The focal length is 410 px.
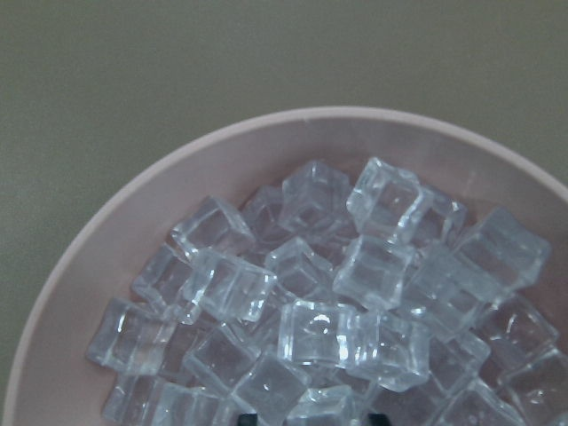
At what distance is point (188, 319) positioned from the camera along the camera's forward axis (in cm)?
15.6

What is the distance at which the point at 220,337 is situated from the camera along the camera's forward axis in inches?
6.12

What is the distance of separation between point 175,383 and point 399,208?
10.8 centimetres

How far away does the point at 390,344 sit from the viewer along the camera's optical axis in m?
0.15

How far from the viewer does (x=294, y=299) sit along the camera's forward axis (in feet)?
0.51

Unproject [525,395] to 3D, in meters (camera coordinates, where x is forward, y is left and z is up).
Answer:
(0.142, -0.084, -0.062)

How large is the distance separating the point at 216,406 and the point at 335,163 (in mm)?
100

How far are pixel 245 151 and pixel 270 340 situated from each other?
70 millimetres

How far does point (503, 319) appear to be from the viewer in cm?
14.7

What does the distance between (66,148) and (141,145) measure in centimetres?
4.4

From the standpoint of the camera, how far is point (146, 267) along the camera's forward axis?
156 millimetres

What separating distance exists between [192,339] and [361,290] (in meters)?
0.07

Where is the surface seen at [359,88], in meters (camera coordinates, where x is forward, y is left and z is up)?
(0.229, -0.042, 0.071)

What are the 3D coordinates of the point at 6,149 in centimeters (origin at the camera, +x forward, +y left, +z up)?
(23.8, 16.1, 3.8)

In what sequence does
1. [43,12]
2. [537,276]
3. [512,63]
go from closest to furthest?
1. [537,276]
2. [512,63]
3. [43,12]

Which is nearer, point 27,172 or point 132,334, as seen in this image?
point 132,334

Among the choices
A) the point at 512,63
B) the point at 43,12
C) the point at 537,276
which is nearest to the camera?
the point at 537,276

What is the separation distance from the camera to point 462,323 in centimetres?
14.7

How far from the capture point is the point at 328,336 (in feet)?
0.49

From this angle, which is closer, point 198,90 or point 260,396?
point 260,396

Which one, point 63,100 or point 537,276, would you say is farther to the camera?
point 63,100

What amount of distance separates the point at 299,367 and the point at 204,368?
0.04 m

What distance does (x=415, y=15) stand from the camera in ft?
0.76
